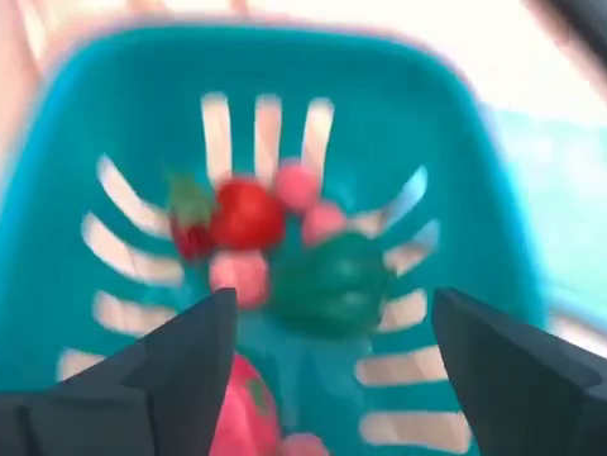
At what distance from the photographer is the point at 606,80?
30.9 centimetres

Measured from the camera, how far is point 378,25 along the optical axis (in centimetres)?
30.2

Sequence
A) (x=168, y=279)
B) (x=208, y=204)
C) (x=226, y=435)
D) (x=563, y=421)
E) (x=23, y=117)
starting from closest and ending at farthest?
(x=563, y=421)
(x=226, y=435)
(x=208, y=204)
(x=168, y=279)
(x=23, y=117)

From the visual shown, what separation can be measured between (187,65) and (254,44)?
31 mm

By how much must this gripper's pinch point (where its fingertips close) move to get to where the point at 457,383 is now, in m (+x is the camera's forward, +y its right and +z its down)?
(-0.016, 0.025, 0.016)

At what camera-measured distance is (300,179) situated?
8.75 inches

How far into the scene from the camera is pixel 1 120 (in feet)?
0.773

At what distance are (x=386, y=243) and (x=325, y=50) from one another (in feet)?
0.340

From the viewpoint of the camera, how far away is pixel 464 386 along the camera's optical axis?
0.295 ft

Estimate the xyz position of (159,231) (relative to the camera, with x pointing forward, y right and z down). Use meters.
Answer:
(0.220, -0.077, 0.002)

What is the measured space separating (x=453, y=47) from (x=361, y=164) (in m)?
0.149

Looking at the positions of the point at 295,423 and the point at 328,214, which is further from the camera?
the point at 328,214

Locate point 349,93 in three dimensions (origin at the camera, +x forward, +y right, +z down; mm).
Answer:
(199, 22, -65)

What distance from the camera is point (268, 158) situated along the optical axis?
0.239 m

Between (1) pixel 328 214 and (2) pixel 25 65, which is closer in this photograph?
(1) pixel 328 214

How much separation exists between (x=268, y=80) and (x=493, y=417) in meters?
0.166

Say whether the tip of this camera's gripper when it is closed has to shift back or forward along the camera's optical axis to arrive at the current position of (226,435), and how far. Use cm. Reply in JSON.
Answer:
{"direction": "forward", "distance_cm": 4.6}

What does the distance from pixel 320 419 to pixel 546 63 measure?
0.986 feet

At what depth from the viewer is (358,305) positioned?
0.601 feet

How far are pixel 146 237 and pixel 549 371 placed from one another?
0.646 ft

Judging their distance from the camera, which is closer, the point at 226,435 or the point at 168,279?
the point at 226,435

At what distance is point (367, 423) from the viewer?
0.195m

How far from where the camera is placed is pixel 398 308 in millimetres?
209

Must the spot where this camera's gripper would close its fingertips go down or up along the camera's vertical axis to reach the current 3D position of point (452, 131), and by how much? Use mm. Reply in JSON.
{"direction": "up", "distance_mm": 63}

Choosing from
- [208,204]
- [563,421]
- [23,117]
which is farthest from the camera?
[23,117]

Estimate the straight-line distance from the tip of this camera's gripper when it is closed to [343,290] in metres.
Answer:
0.075

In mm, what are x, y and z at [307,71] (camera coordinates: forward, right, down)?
(192, 2, -73)
